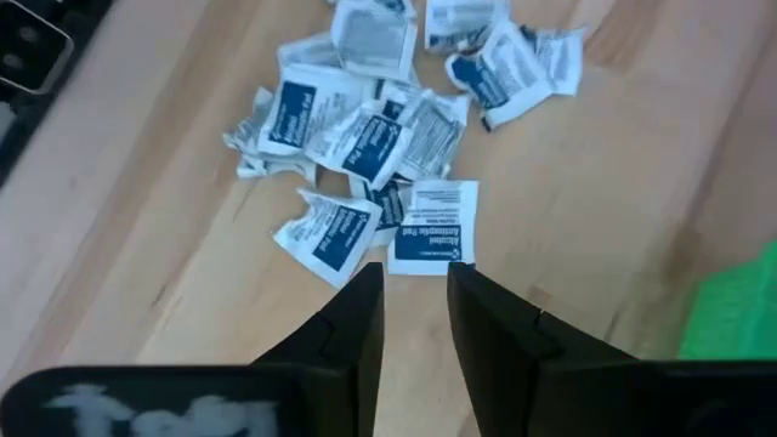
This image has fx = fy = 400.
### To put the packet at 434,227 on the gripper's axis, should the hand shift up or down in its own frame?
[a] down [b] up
a

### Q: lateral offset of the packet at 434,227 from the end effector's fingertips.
Right 1.6 centimetres.

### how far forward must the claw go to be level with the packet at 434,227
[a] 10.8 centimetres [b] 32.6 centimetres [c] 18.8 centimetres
a

